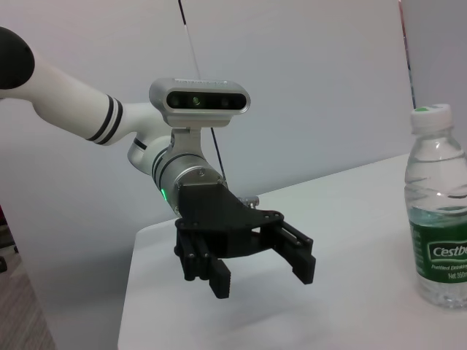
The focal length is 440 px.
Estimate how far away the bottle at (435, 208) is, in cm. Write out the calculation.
True size ≈ 18.0 cm
Endpoints: (435, 104), (435, 305)
Size in the image = 305 - 104 = 201 px
Depth = focal length × true size / size in the image = 440 × 18.0 / 201 = 39.4 cm
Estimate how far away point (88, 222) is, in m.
0.831
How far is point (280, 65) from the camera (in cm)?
84.0
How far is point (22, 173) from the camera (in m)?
0.794
